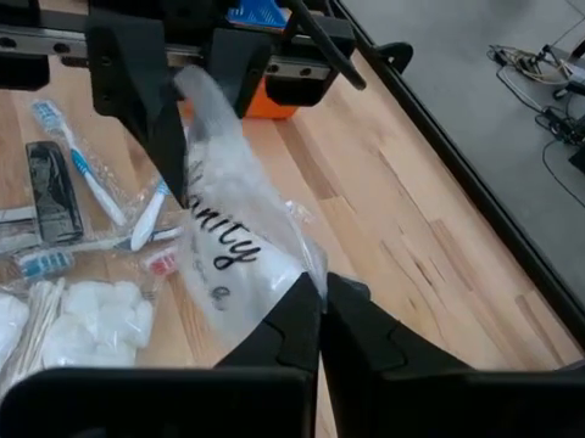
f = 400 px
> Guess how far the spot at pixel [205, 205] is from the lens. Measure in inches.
Around 5 inches
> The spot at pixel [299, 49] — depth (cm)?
Around 22 centimetres
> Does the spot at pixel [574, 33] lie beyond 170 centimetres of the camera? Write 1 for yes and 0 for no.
1
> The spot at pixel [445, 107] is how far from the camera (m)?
Around 2.54 metres
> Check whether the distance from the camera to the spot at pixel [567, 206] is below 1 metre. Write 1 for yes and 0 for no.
0
